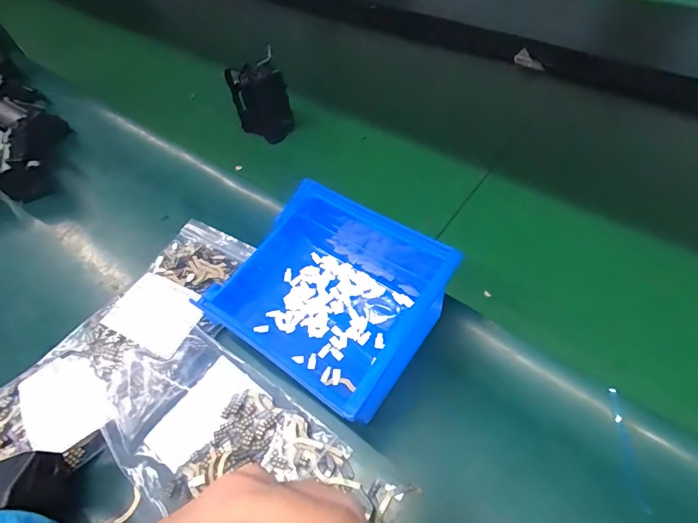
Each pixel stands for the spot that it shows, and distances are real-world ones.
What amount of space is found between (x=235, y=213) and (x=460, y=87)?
29.3 centimetres

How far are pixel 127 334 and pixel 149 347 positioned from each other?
0.069 ft

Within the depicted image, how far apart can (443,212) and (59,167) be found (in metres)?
0.408

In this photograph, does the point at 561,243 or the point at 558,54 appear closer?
the point at 561,243

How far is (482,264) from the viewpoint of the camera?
318mm

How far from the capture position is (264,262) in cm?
30.3

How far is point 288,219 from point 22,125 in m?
0.334

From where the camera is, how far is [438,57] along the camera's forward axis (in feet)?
1.680

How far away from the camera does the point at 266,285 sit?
0.304 metres

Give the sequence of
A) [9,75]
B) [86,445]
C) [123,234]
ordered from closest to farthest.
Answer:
[86,445] → [123,234] → [9,75]

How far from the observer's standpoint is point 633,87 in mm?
425

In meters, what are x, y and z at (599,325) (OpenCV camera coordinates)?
(0.170, 0.044, 0.283)

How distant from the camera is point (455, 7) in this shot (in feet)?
2.390

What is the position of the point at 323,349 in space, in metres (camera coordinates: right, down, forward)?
(-0.017, 0.060, 0.282)

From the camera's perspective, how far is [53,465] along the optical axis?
0.238 m

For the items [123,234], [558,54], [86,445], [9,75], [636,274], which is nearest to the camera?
[86,445]

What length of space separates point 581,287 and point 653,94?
0.849 feet

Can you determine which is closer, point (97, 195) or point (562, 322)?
point (562, 322)

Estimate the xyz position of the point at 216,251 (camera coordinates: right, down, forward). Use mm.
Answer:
(-109, -8, 343)

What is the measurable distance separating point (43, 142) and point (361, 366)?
0.429m

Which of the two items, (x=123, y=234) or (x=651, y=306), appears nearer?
(x=651, y=306)

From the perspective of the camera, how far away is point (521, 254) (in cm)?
31.8

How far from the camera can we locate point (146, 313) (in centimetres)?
30.4
